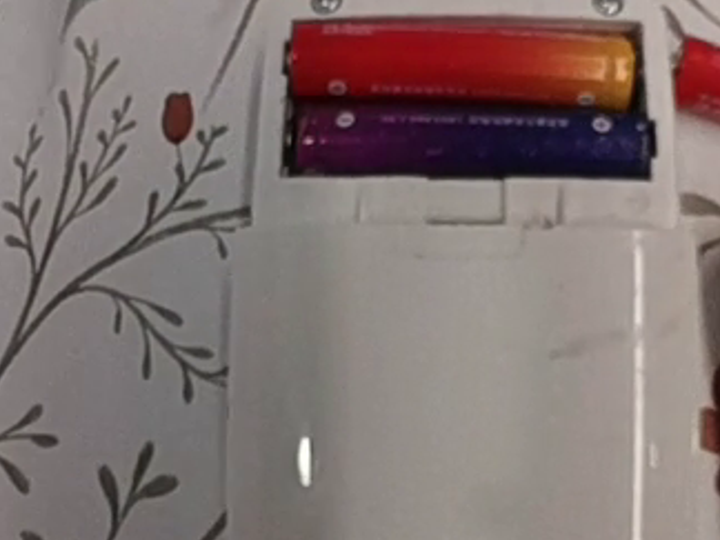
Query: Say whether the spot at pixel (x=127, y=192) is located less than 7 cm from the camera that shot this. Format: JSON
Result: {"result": false}
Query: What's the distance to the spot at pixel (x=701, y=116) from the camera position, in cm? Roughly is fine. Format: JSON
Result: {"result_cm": 10}
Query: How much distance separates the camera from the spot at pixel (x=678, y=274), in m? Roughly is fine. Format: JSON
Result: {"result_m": 0.08}
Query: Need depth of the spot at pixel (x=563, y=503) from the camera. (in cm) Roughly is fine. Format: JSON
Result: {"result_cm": 8}
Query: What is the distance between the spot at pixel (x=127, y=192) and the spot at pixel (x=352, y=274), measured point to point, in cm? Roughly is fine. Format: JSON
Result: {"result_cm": 5}
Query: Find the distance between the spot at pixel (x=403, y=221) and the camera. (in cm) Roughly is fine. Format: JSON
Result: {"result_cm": 9}
